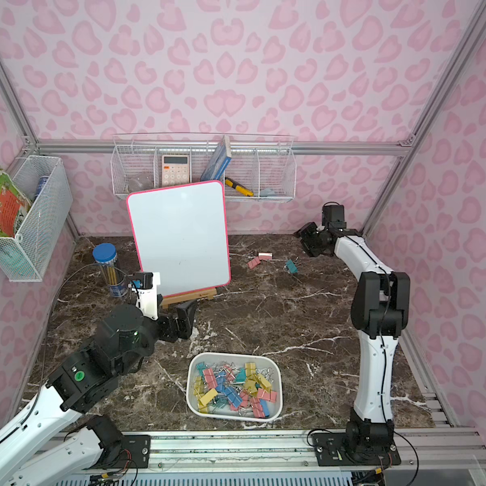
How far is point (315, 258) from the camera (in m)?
1.15
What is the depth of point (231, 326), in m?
0.97
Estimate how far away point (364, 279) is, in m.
0.62
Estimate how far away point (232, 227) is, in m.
1.26
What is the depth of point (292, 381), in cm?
85.9
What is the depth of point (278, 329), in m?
0.96
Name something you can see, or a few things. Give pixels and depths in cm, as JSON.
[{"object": "yellow binder clip left pile", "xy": [204, 396], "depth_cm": 77.9}, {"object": "wooden whiteboard stand", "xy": [207, 293], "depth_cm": 99.0}, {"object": "blue lid pencil tube", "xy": [105, 255], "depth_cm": 90.5}]
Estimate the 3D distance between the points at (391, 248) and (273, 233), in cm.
43.3
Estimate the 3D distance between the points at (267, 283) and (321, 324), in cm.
22.1
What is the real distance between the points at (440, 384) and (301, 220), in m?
0.70
